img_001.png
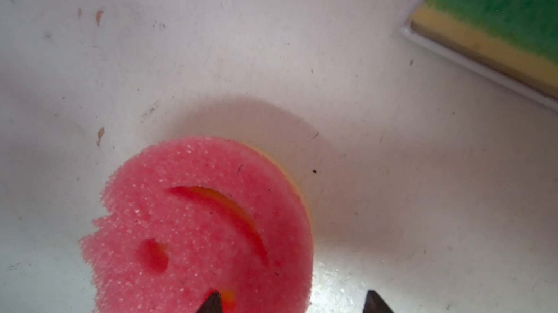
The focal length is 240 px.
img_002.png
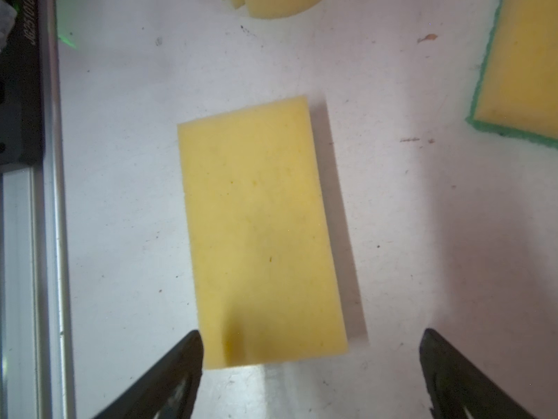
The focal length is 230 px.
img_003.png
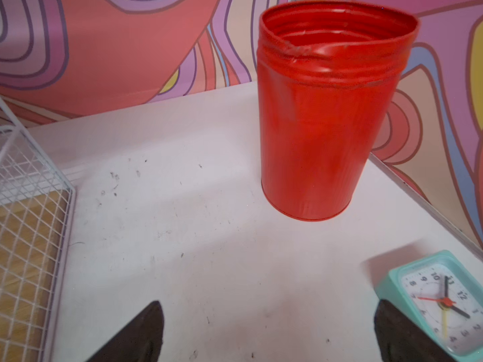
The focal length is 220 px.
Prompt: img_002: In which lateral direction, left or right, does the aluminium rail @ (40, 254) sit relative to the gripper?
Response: Left.

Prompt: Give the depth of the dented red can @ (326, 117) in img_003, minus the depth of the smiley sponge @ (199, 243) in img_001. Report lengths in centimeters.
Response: 5.1 cm.

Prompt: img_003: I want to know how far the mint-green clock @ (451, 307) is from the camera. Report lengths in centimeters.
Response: Approximately 15.2 cm.

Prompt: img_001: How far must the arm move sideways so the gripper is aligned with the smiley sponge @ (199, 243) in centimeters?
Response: Left 3.9 cm.

